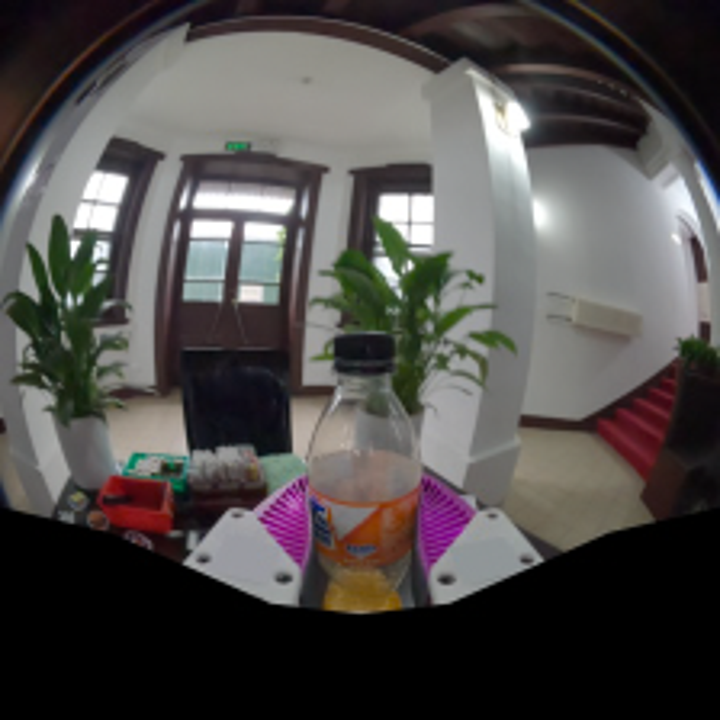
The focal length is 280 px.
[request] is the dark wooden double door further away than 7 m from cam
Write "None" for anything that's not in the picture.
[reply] Nope
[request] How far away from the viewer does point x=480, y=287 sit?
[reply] Approximately 1.07 m.
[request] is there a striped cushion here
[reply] Nope
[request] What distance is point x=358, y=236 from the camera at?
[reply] About 3.36 m from the camera.
